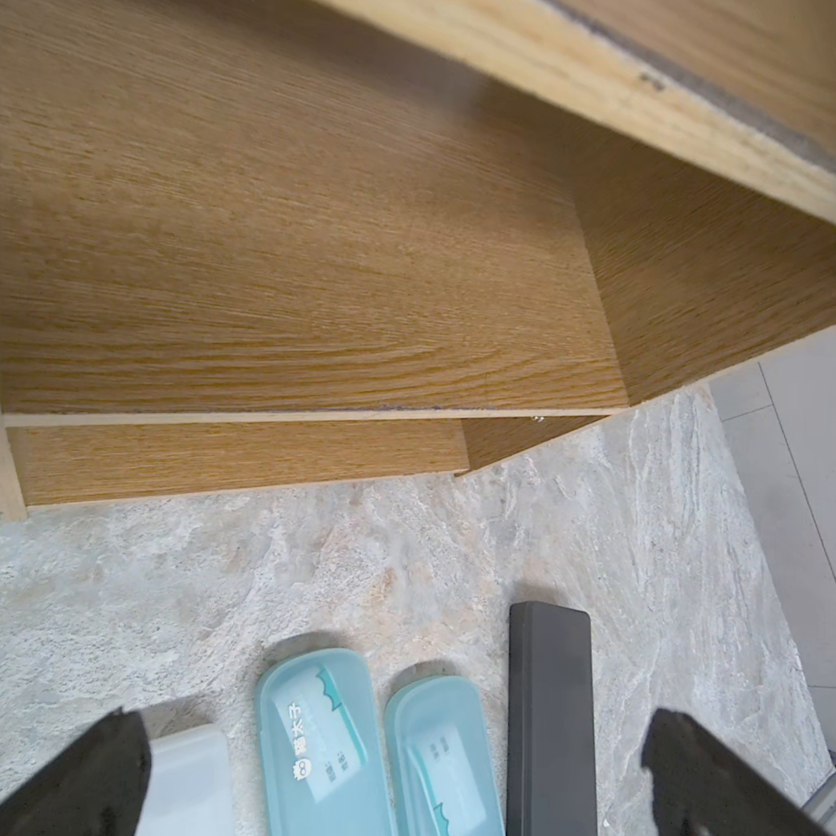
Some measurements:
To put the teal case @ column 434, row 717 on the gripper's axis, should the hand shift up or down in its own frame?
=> Down
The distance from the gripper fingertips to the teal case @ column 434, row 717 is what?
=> About 30.6 cm
